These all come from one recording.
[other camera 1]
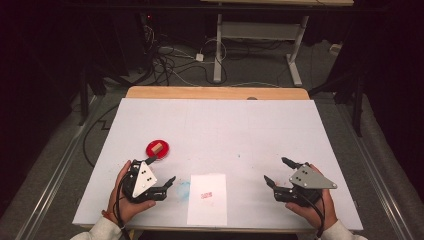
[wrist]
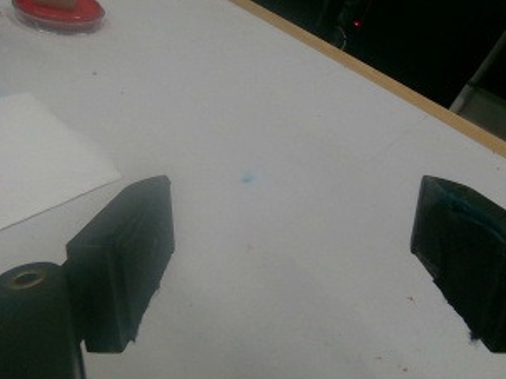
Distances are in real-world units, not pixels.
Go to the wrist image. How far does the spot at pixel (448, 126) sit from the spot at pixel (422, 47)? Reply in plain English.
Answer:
Going straight from the spot at pixel (422, 47) to the spot at pixel (448, 126) covers 1.458 m.
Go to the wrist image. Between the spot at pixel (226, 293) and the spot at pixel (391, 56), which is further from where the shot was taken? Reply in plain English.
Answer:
Of the spot at pixel (391, 56) and the spot at pixel (226, 293), the one with the larger depth is the spot at pixel (391, 56).
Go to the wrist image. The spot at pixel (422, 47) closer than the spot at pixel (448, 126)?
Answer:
no
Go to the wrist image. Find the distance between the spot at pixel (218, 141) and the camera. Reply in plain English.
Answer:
From the look of it, the spot at pixel (218, 141) is 0.281 m from the camera.
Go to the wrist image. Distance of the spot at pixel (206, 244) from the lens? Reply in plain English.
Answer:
The camera sees the spot at pixel (206, 244) at a depth of 0.207 m.
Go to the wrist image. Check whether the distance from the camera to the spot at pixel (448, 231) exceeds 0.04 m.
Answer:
yes
